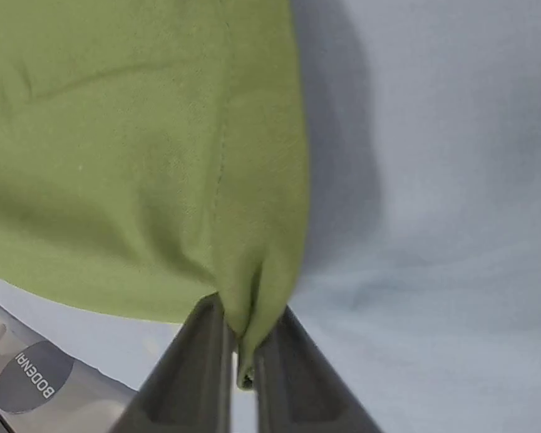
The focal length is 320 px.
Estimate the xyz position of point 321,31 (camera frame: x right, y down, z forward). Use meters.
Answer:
(0.012, -0.041, 0.065)

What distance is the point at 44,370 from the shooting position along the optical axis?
0.723 feet

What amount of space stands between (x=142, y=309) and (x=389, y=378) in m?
0.094

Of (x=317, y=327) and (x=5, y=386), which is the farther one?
(x=5, y=386)

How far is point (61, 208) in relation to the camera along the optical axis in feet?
0.400

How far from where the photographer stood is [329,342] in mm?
111

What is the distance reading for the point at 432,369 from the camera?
0.101 metres

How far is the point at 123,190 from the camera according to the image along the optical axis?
0.346 feet

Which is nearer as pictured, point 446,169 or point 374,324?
point 446,169

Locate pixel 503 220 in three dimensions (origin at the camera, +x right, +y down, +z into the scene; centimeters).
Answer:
(5.5, 0.4, 7.0)

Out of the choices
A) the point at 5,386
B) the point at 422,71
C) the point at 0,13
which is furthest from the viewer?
the point at 5,386

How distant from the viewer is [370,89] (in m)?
0.067

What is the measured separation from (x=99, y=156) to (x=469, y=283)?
11.9 cm

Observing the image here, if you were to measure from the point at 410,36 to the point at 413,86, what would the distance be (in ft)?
0.035

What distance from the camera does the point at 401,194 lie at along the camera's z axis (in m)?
0.077

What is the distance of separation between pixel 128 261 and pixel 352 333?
0.258 ft

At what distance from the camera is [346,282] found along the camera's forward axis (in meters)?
0.096

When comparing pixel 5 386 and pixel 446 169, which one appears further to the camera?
pixel 5 386

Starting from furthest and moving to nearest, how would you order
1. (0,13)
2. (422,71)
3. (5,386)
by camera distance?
(5,386) → (0,13) → (422,71)

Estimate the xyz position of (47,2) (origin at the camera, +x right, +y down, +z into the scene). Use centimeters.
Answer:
(-8.1, -7.3, 8.4)

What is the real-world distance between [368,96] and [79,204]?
11.1cm

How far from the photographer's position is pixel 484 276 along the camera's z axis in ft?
0.259
